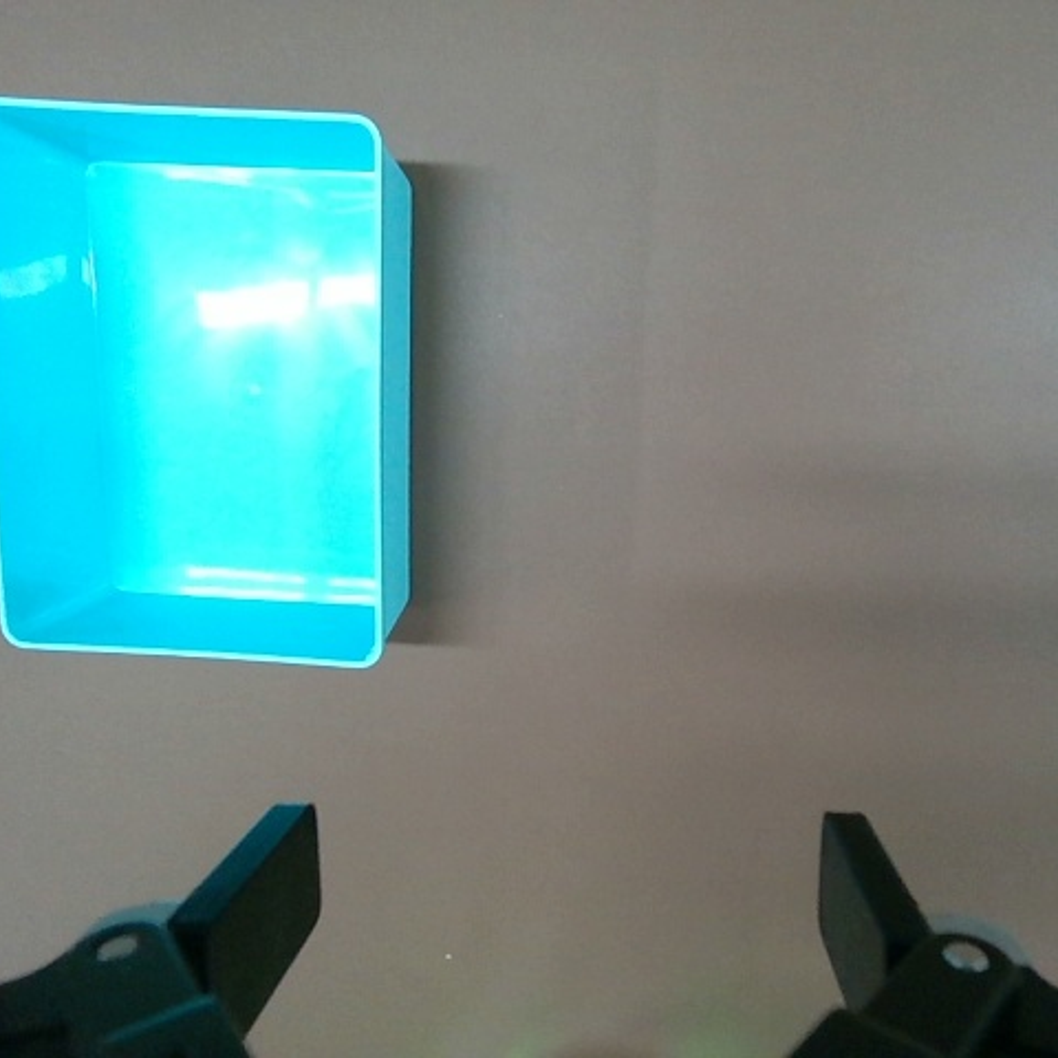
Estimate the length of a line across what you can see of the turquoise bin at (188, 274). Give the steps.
Actual size ≈ 32.4 cm
Opposite edges: (176, 654), (182, 109)
Apparent size = √((182 − 176)² + (654 − 109)²) = 545 px
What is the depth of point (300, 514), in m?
0.616
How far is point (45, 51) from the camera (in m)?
0.556
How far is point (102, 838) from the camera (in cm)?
66.9
